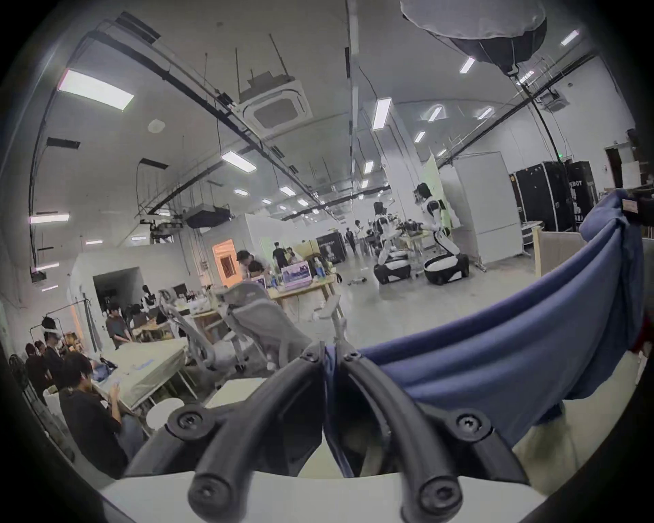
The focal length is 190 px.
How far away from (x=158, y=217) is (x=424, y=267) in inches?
303.75

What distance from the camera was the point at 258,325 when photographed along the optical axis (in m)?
0.855

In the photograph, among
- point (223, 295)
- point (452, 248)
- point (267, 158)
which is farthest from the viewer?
point (267, 158)

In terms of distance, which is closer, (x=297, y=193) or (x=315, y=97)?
(x=315, y=97)

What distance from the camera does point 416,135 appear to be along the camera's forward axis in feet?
18.829

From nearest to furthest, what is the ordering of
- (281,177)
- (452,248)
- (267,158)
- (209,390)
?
(209,390) → (452,248) → (267,158) → (281,177)

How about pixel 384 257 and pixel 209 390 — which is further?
pixel 384 257

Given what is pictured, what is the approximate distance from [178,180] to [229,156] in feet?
13.070

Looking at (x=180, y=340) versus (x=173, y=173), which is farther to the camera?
(x=173, y=173)

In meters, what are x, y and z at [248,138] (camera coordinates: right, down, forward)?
(-1.599, -2.513, 3.210)

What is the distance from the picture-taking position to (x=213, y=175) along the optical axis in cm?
591.9

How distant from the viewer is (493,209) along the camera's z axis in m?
2.236

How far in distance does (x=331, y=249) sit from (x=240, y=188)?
14.469 ft

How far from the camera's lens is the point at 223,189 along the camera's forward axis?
676.5 centimetres

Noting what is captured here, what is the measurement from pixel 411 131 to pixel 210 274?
948.6 centimetres

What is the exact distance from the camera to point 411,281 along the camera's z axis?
128.23 inches

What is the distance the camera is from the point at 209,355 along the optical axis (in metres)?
1.207

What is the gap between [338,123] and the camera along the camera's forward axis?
536.5 cm

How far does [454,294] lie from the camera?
2156 mm

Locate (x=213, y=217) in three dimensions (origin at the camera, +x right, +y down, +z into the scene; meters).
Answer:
(-4.015, -1.573, 6.000)

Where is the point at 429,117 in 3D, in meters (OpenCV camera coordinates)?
(3.692, -5.251, 5.137)

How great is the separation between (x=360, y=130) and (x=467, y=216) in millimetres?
5044

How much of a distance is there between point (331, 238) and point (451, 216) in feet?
15.852
